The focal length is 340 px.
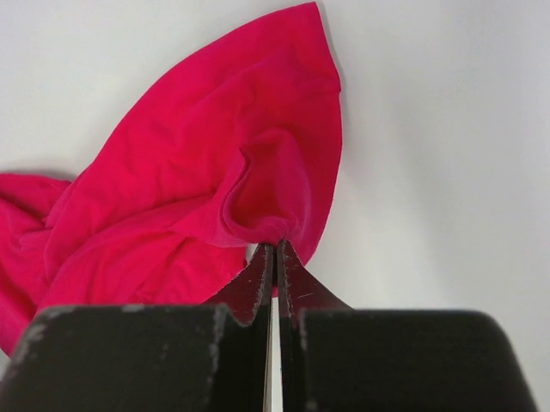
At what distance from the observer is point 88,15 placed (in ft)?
1.070

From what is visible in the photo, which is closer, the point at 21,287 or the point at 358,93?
the point at 358,93

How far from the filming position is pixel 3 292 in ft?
1.366

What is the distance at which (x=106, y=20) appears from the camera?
1.048 ft

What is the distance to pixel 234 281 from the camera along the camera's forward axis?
3.75 inches

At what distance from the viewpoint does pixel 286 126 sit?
0.255 meters

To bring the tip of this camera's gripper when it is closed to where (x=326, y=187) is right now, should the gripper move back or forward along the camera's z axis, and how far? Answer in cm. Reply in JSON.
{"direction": "forward", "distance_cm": 9.1}

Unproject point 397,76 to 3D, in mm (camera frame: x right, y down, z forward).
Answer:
(87, -97, 246)

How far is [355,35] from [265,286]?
0.227 metres

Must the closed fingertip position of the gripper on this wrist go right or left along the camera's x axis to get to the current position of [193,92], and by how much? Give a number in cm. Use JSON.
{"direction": "left", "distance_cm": 7.0}

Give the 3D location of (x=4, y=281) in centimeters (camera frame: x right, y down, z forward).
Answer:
(-34.6, 9.3, 41.9)

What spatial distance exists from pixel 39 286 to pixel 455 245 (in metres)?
0.459

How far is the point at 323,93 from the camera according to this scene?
25.3 cm

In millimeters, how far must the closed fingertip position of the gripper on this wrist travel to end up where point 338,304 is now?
69

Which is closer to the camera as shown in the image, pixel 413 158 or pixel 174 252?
pixel 413 158

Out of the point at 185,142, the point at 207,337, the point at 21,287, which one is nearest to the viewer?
the point at 207,337

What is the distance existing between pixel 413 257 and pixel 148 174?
24.3 centimetres

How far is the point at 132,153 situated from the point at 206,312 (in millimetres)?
307

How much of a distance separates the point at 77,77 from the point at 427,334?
1.354 ft

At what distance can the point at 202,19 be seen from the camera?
287mm

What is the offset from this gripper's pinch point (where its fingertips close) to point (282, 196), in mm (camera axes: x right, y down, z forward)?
(3, -24, 57)

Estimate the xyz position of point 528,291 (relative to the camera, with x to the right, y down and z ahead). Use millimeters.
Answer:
(185, 62, 247)

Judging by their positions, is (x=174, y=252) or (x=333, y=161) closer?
(x=333, y=161)

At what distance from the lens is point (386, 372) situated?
0.030 m

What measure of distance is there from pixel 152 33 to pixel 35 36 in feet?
0.502

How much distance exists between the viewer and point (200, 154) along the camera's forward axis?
0.291 m

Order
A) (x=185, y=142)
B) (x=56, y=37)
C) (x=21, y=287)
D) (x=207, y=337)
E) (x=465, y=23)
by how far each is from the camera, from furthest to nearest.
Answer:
(x=21, y=287) → (x=56, y=37) → (x=185, y=142) → (x=465, y=23) → (x=207, y=337)
